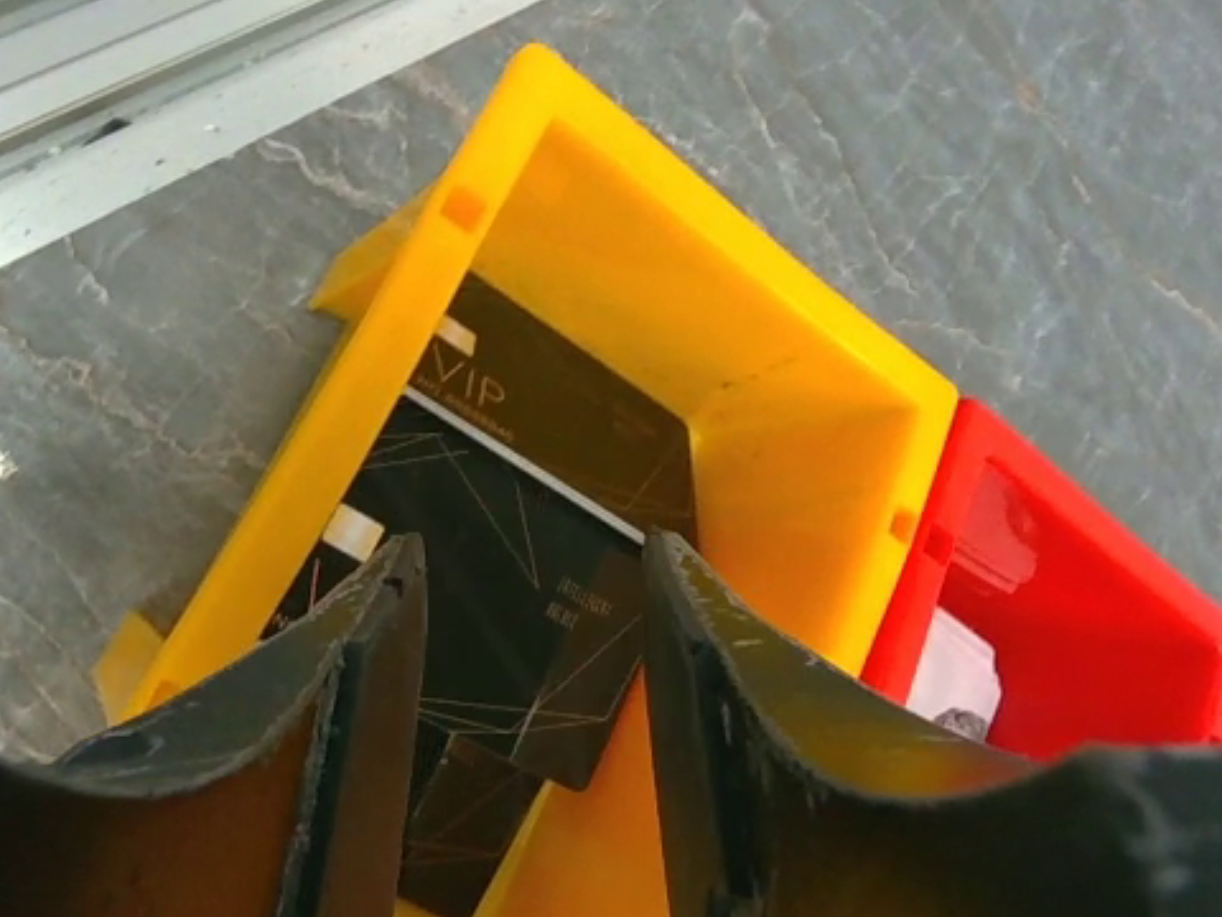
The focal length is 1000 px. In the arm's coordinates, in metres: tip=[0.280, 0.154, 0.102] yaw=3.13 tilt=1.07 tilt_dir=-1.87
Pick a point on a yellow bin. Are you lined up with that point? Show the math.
Yellow bin: at (815, 416)
Spot straight below the gripper: (349, 568)
Gap right in the image ≈ 0.091 m
Gap up in the image ≈ 0.034 m
Image right, in the arm's axes = (cos(yaw), sin(yaw)) = (cos(3.13), sin(3.13)) = (-1.000, 0.012)
Image up, in the arm's axes = (-sin(yaw), cos(yaw)) = (-0.012, -1.000)
Move = gap right × image right + gap up × image up = 0.091 × (-1.000, 0.012) + 0.034 × (-0.012, -1.000) = (-0.091, -0.033) m
Target = tip + move = (0.280, 0.154) + (-0.091, -0.033) = (0.189, 0.121) m
Length of the move = √((-0.091)² + (-0.033)²) = 0.097 m
Lined up (within 0.02 m)? 0.097 ≥ 0.02, so no
